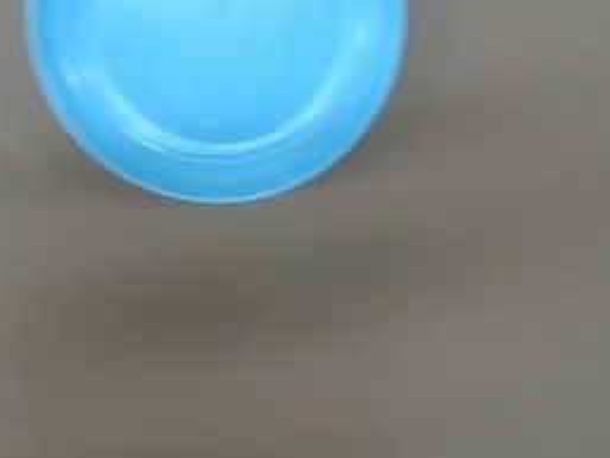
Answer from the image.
Along the viewing direction, how far away is point <176, 447>?
Answer: 57.5 cm
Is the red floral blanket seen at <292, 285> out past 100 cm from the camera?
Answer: This image doesn't seem to have a red floral blanket in it.
What is the distance between the camera and the round medium-blue plate seen at <217, 15>?
Answer: 49.6 cm
How far into the scene is point <361, 93>, counting from the camera?
Answer: 50.6 cm
